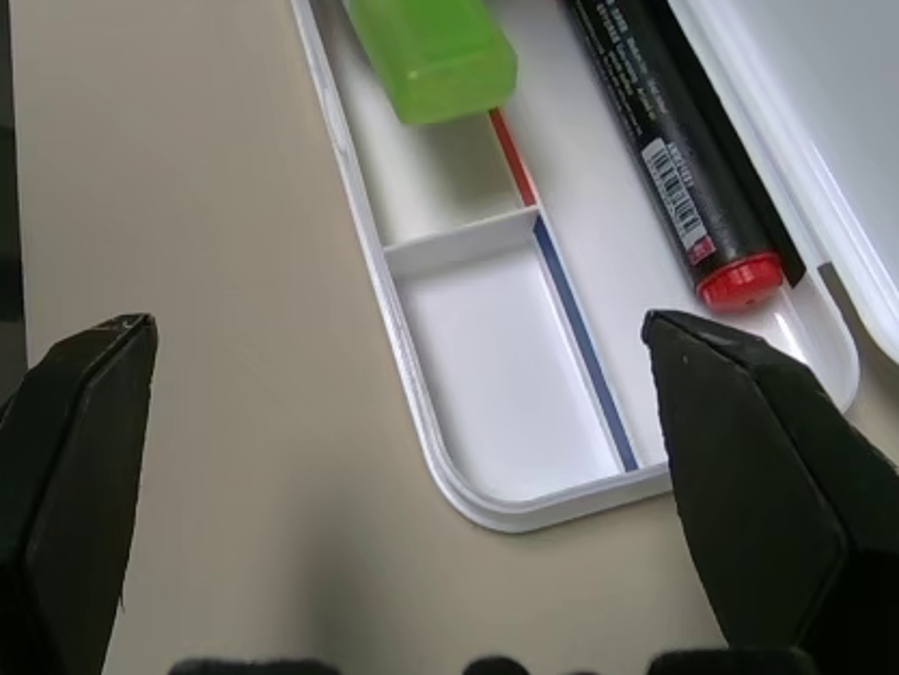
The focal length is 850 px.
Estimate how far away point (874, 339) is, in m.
0.164
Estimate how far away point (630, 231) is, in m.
0.193
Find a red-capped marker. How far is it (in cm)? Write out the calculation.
Location: (729, 262)
Opposite edges: (616, 109), (681, 76)
Apparent span = sqrt((681 - 616)^2 + (109 - 76)^2) = 73 px
Physical span ≈ 1.6 cm
Depth = focal length * physical span / apparent span = 850 * 1.6 / 73 = 18.6 cm
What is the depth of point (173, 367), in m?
0.197
